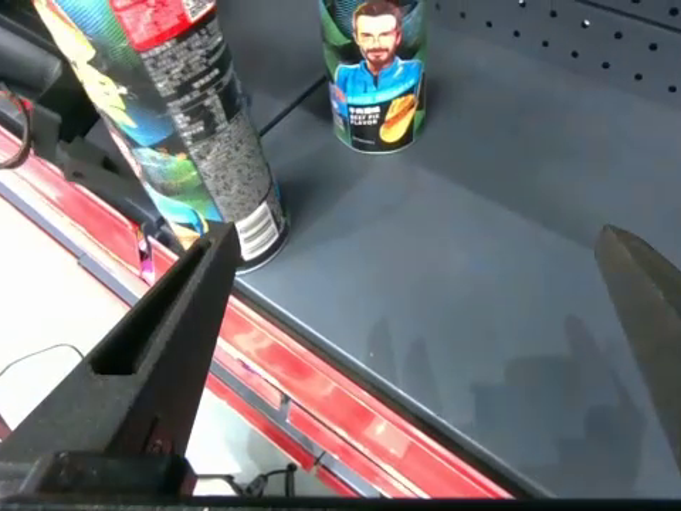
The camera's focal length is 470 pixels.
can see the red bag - No.
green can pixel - (190,115)
